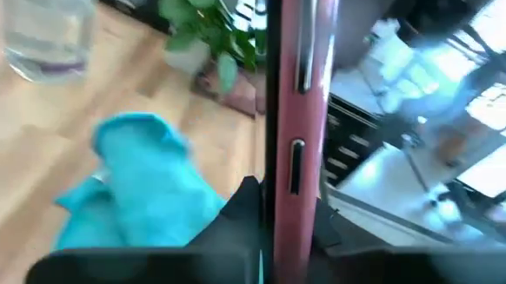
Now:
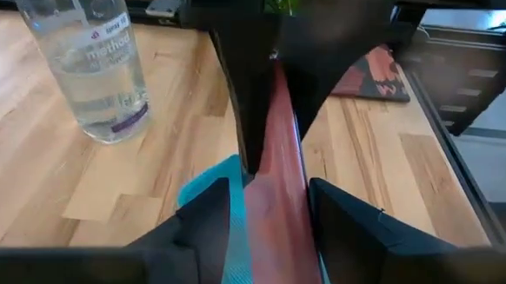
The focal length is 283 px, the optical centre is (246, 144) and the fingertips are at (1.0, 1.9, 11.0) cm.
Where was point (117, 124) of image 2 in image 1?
[47, 65]
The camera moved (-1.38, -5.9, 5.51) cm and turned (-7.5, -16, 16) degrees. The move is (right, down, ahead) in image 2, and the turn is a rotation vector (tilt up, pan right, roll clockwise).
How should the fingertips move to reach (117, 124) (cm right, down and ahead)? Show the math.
Same point in image 1: (47, 65)
Lens distortion: small
Without the rotation = (47, 65) rotated by (7.5, 16, -16) degrees = (127, 81)
Parallax in y = 81 - 124 = -43 px
Pixels from centre = 81 - 144 = -63 px
Depth = (focal length * move down - pixels from centre * move ahead) / parallax = (283 * (-5.9) - (-63) * 5.51) / (-43) = (-1669.7 - (-347.13)) / (-43) = -1322.57 / (-43) = 30.8 cm
Right of the camera = (x - centre x) * depth / focal length = (117 - 246) * 30.8 / 283 = -14.0 cm
Down from the camera = (y - centre y) * depth / focal length = (124 - 144) * 30.8 / 283 = -2.2 cm
From the fingertips = (right, down, depth) - fingertips = (-14.0, -2.2, 30.8) - (1.0, 1.9, 11.0) = (-15.0, -4.1, 19.8) cm
Between the fingers? no
